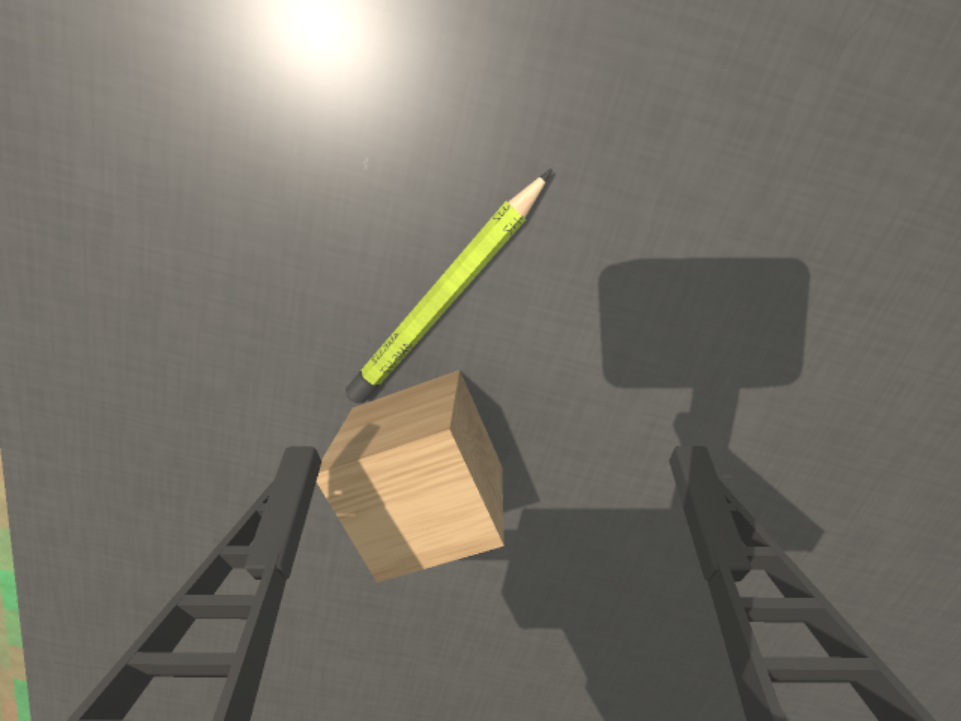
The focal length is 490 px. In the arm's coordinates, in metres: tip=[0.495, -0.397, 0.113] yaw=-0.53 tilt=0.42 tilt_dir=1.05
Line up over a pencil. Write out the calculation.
Pencil: at (445, 290)
Spot straight below the gripper: (493, 373)
Offset right in the image ≈ -0.016 m
Offset up in the image ≈ 0.035 m
Image right, in the arm's axes = (cos(yaw), sin(yaw)) = (cos(-0.53), sin(-0.53)) = (0.863, -0.506)
Image up, in the arm's axes = (-sin(yaw), cos(yaw)) = (0.506, 0.863)
Move = offset right × image right + offset up × image up = -0.016 × (0.863, -0.506) + 0.035 × (0.506, 0.863) = (0.004, 0.038) m
Target = tip + move = (0.495, -0.397) + (0.004, 0.038) = (0.499, -0.359) m
Length of the move = √(0.004² + 0.038²) = 0.038 m
Lined up before the move (within 0.02 m)? 0.038 ≥ 0.02, so no
